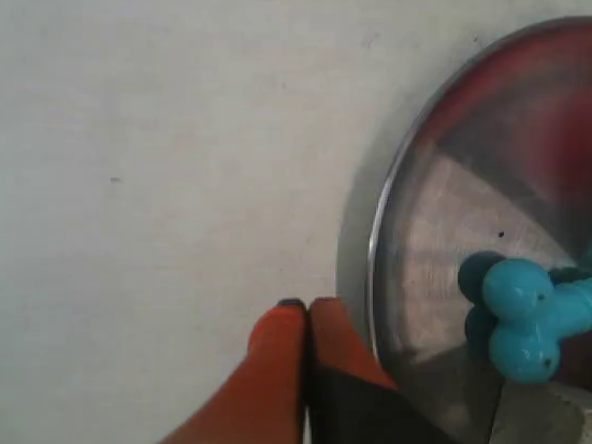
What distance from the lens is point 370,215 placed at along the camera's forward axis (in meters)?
0.25

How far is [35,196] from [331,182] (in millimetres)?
124

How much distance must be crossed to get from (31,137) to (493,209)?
0.21m

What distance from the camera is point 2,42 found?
0.20 m

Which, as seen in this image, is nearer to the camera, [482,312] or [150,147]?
[150,147]

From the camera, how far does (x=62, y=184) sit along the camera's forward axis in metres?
0.21

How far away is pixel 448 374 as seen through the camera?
0.26m

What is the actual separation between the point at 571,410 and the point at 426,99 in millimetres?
153

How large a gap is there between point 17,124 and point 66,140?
1.8 centimetres

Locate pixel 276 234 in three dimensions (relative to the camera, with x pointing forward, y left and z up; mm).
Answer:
(239, 9, -6)

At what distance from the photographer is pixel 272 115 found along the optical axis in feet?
0.77

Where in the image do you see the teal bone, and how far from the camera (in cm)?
(565, 312), 24.3 cm

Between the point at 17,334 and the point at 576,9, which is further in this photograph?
the point at 576,9

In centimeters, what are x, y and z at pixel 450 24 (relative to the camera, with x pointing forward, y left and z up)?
(26.2, -7.8, 10.0)

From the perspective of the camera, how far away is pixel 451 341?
25.8cm

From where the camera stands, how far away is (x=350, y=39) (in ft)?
0.80

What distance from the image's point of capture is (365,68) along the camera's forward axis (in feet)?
0.81
